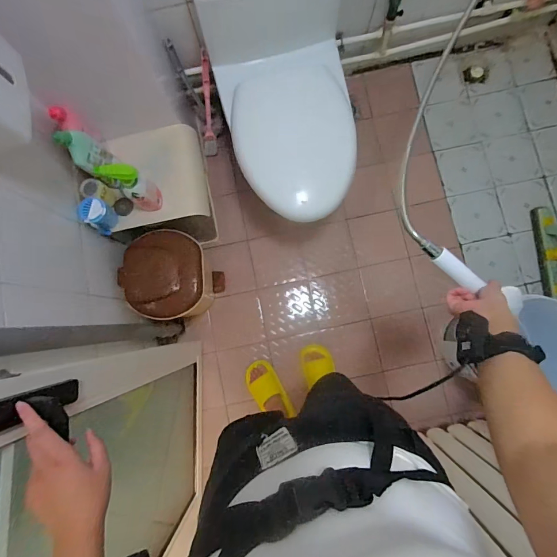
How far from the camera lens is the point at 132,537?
104.1 centimetres

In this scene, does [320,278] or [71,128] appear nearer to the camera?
[71,128]

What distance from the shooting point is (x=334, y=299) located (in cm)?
139.1

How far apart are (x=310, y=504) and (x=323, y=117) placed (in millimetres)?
974

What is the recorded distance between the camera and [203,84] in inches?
50.07

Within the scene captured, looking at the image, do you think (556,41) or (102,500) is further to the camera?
(556,41)

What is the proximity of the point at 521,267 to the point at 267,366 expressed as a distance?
3.356 feet

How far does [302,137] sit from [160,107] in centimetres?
43.2

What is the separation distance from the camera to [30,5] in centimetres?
77.2

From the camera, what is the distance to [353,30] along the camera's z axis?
4.115ft

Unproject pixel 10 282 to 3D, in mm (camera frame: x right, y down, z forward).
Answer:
(-513, 8, 688)

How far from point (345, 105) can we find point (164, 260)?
2.281 feet

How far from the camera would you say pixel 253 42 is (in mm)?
1009

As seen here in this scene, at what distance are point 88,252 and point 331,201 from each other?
0.690 m

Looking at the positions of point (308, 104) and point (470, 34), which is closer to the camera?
point (308, 104)

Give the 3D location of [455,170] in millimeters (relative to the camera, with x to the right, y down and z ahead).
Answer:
(682, -418, 1386)

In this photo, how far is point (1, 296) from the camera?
2.181 feet

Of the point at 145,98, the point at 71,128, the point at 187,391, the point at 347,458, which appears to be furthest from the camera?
the point at 187,391

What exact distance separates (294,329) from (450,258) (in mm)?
864

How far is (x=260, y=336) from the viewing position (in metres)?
1.379

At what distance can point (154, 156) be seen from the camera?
3.537 ft

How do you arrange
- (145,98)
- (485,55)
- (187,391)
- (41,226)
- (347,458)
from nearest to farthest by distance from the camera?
(347,458) < (41,226) < (145,98) < (187,391) < (485,55)

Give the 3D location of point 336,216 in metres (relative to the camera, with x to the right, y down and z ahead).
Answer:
(0.225, -0.241, 1.399)
